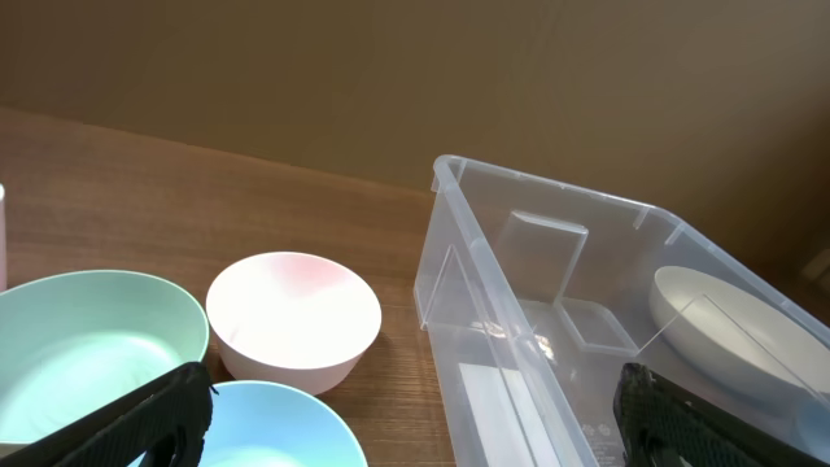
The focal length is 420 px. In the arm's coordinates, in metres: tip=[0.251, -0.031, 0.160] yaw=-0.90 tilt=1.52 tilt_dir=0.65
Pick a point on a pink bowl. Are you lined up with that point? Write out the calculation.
Pink bowl: pixel (292, 306)
Going straight down, the gripper lands: below the picture
Gap right in the picture ≈ -0.054 m
Gap up in the picture ≈ 0.205 m
Picture right, in the arm's axes = (cos(yaw), sin(yaw)) = (cos(-0.90), sin(-0.90)) = (0.622, -0.783)
Picture up, in the arm's axes = (-sin(yaw), cos(yaw)) = (0.783, 0.622)
Move = gap right × picture right + gap up × picture up = -0.054 × (0.622, -0.783) + 0.205 × (0.783, 0.622) = (0.127, 0.170) m
Target = tip + move = (0.251, -0.031) + (0.127, 0.170) = (0.378, 0.139) m
Distance to move = √(0.127² + 0.170²) = 0.212 m
Lined up (within 0.02 m)? 0.212 ≥ 0.02, so no
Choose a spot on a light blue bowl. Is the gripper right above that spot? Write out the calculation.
Light blue bowl: pixel (275, 428)
Going straight down, the gripper lands: below the picture
Gap right in the picture ≈ -0.036 m
Gap up in the picture ≈ 0.088 m
Picture right, in the arm's axes = (cos(yaw), sin(yaw)) = (cos(-0.90), sin(-0.90)) = (0.622, -0.783)
Picture up, in the arm's axes = (-sin(yaw), cos(yaw)) = (0.783, 0.622)
Move = gap right × picture right + gap up × picture up = -0.036 × (0.622, -0.783) + 0.088 × (0.783, 0.622) = (0.047, 0.083) m
Target = tip + move = (0.251, -0.031) + (0.047, 0.083) = (0.298, 0.052) m
Distance to move = √(0.047² + 0.083²) = 0.095 m
Lined up (within 0.02 m)? 0.095 ≥ 0.02, so no
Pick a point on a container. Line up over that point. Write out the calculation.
Container: pixel (554, 257)
Going straight down, the gripper lands: below the picture
Gap right in the picture ≈ 0.188 m
Gap up in the picture ≈ 0.313 m
Picture right, in the arm's axes = (cos(yaw), sin(yaw)) = (cos(-0.90), sin(-0.90)) = (0.622, -0.783)
Picture up, in the arm's axes = (-sin(yaw), cos(yaw)) = (0.783, 0.622)
Move = gap right × picture right + gap up × picture up = 0.188 × (0.622, -0.783) + 0.313 × (0.783, 0.622) = (0.362, 0.047) m
Target = tip + move = (0.251, -0.031) + (0.362, 0.047) = (0.613, 0.016) m
Distance to move = √(0.362² + 0.047²) = 0.365 m
Lined up already (within 0.02 m)? 0.365 ≥ 0.02, so no
